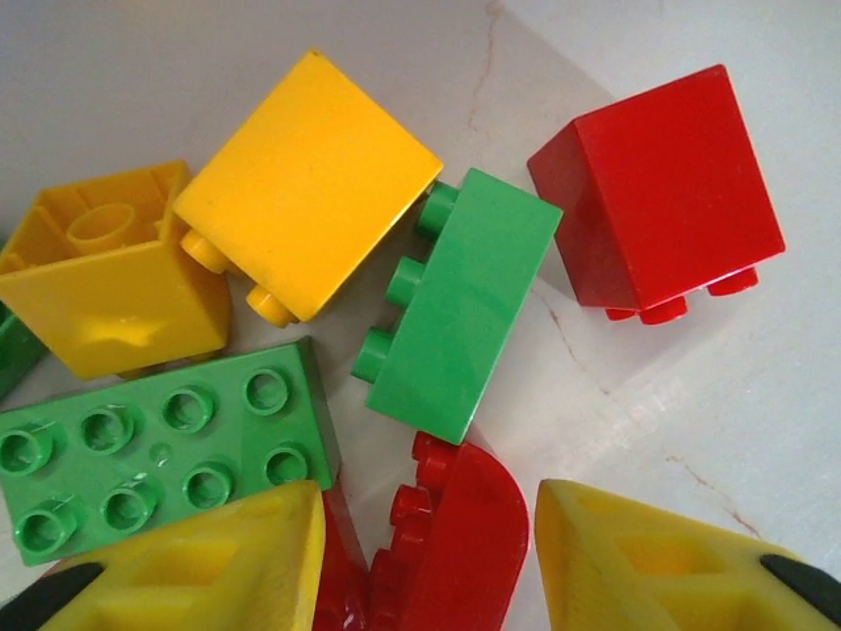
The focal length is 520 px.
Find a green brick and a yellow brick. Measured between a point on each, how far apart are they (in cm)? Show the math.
Green brick: pixel (460, 309), depth ≈ 9.4 cm
Yellow brick: pixel (309, 178), depth ≈ 9.1 cm
Difference across the image ≈ 3.6 cm
Depth difference = 9.4 - 9.1 = 0.3 cm
Straight-line distance = √(difference across the image² + depth difference²) = √(3.6² + 0.3²) = 3.6 cm
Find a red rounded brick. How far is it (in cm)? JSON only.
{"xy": [454, 533], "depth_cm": 9.8}
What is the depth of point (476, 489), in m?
0.098
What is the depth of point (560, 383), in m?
0.129
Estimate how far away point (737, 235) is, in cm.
9.7
